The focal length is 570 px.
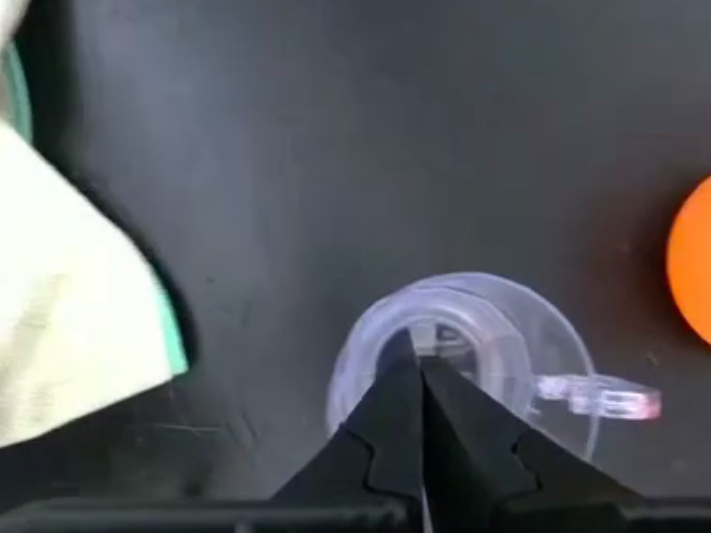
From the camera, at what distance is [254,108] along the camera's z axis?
23.8cm

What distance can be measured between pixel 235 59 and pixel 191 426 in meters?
0.15

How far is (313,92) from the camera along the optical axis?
0.24m

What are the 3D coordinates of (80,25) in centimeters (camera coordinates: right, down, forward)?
(-11.4, -9.9, 24.0)

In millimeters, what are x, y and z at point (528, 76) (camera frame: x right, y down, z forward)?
(73, -79, 240)

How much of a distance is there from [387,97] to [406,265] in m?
0.07

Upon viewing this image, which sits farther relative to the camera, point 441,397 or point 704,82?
point 704,82

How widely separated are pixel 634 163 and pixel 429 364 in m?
0.18

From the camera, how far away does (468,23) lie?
24.1 cm

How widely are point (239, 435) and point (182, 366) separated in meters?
0.04

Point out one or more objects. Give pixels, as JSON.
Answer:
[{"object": "clear glass cup", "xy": [464, 346]}]

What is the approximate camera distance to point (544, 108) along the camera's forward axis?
23.9cm

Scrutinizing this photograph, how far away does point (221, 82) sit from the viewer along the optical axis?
239mm

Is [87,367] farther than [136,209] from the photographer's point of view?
No

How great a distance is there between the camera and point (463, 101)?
23.9 centimetres

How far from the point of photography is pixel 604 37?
241 millimetres

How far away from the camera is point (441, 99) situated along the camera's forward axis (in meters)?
0.24

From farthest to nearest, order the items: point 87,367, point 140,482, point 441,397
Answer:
point 140,482
point 87,367
point 441,397
